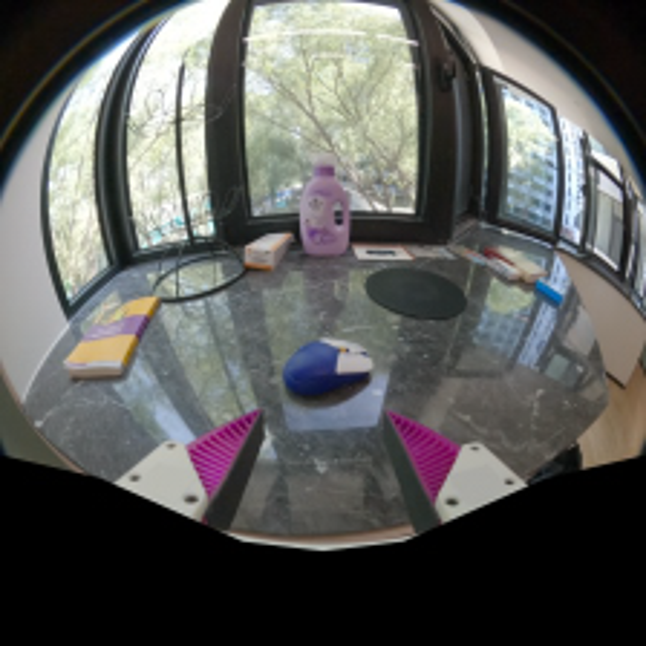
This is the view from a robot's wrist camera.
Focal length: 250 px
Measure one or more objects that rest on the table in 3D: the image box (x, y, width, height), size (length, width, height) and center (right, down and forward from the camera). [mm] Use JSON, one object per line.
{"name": "blue and white mouse", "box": [283, 337, 89, 58], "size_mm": [100, 50, 42], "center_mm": [6, 53, 291]}

